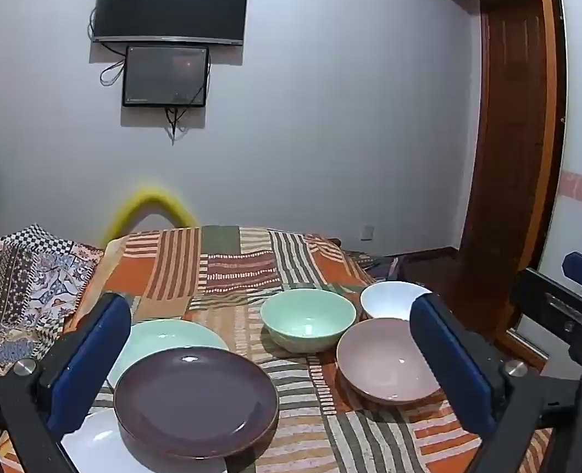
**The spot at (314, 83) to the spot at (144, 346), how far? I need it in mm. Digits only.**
1588

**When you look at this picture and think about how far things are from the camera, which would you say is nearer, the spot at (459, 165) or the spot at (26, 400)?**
spot at (26, 400)

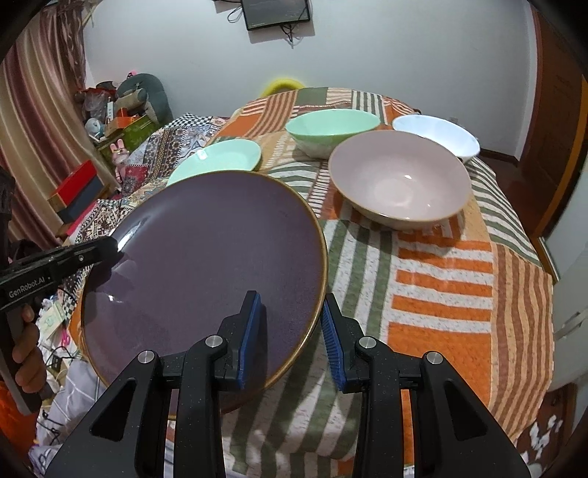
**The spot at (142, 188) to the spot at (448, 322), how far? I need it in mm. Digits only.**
917

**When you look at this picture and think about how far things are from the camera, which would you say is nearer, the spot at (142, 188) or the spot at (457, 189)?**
spot at (457, 189)

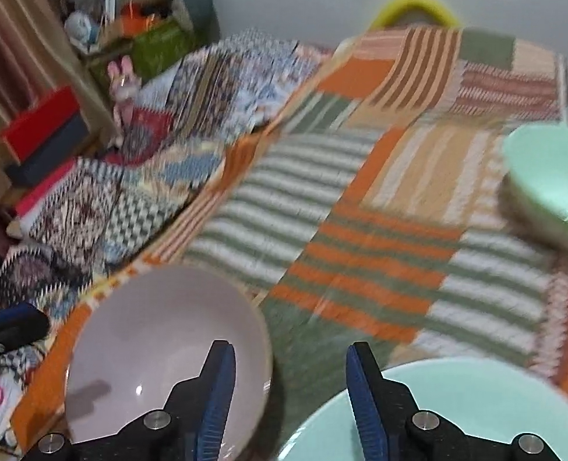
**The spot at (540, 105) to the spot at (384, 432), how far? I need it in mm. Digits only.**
583

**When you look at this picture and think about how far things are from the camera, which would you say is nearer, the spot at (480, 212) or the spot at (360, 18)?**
spot at (480, 212)

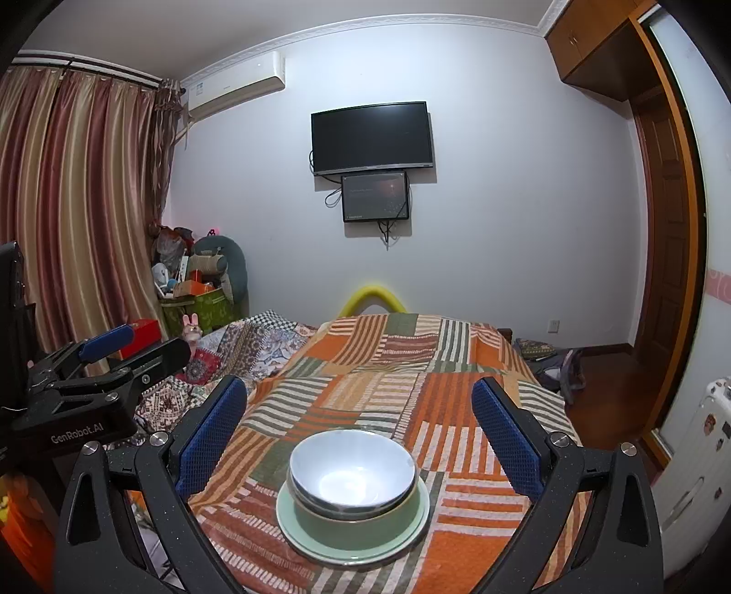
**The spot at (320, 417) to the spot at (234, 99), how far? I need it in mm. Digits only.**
2229

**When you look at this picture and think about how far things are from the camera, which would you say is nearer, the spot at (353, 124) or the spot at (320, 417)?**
spot at (320, 417)

